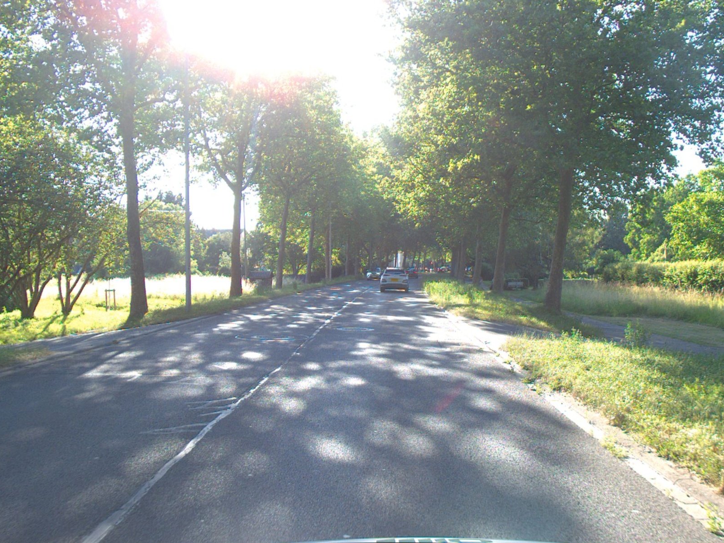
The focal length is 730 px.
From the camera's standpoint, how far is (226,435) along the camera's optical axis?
6.72 metres

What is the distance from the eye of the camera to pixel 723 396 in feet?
24.6

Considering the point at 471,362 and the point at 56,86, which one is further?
the point at 56,86

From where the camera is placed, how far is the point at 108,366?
11.5m

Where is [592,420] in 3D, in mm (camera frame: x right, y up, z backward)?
(2398, -1474, -7510)

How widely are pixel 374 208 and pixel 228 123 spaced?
42623 millimetres

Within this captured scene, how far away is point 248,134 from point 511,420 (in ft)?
95.3

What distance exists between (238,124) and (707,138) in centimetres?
2004

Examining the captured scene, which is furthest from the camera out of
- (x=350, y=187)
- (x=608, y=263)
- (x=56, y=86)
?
(x=608, y=263)

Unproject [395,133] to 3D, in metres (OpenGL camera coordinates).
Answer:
(1.79, 6.96, -38.49)

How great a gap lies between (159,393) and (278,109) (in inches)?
984

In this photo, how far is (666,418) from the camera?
669 cm

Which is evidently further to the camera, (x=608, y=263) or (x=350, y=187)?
(x=608, y=263)

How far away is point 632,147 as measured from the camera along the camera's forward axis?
981 inches

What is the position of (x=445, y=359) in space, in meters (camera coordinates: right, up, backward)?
(1.46, -1.47, -12.76)

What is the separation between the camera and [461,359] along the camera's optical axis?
41.0 ft

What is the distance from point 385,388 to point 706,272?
4112 cm

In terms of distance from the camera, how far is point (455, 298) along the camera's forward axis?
3174 cm

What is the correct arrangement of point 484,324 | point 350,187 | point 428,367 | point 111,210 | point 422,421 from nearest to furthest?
point 422,421, point 428,367, point 484,324, point 111,210, point 350,187

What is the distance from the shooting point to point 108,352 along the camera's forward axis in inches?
522

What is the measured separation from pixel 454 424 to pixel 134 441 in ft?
9.84

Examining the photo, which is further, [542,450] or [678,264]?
[678,264]

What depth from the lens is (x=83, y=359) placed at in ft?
39.9
